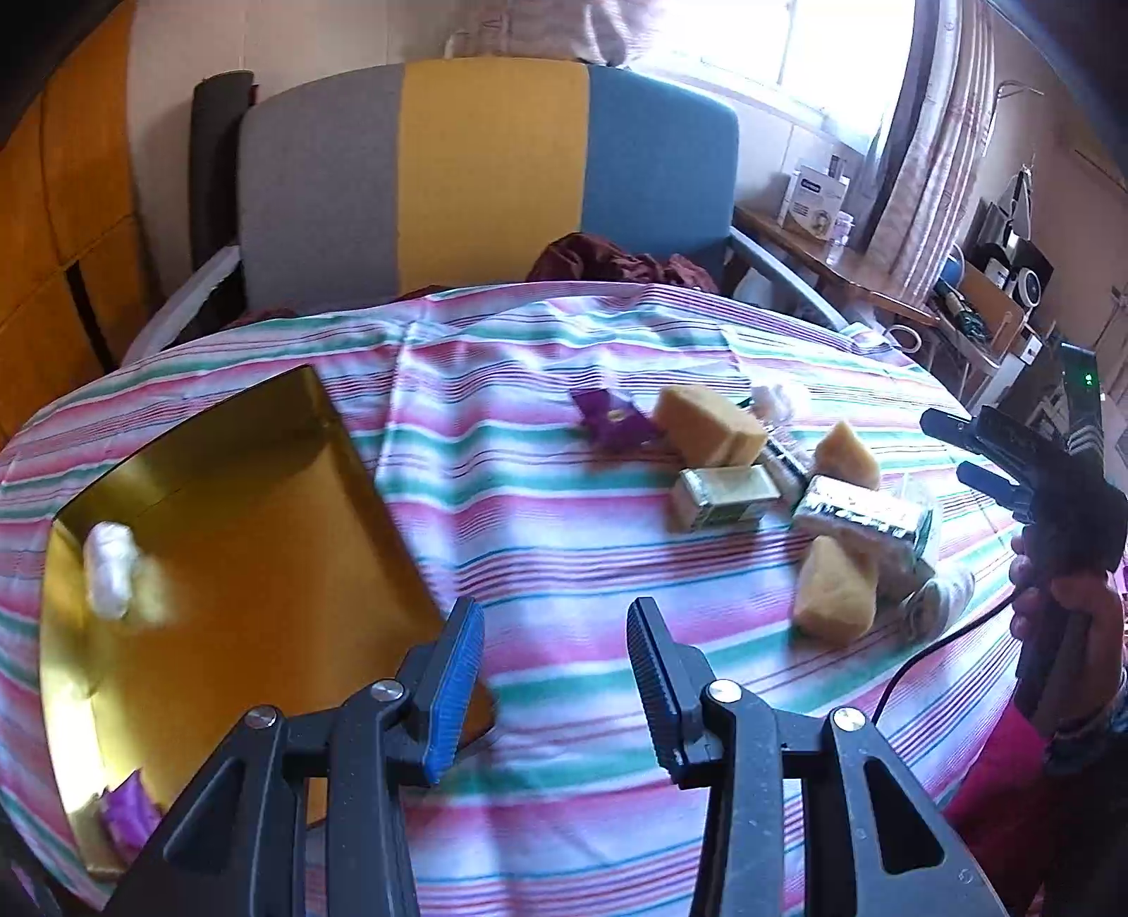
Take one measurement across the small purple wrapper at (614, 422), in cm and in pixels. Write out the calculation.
True span ≈ 6.0 cm
Edge pixels: (581, 389), (637, 446)
Span in pixels = √((637 − 581)² + (446 − 389)²) = 80 px
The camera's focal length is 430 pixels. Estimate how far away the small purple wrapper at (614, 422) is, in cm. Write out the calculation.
Distance from the camera = focal length × true span / span in pixels = 430 × 6.0 / 80 = 32.2 cm
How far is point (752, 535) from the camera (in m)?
0.289
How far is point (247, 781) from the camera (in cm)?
4.6
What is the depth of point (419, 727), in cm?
6.9
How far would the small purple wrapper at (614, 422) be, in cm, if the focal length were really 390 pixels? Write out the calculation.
Distance from the camera = focal length × true span / span in pixels = 390 × 6.0 / 80 = 29.2 cm
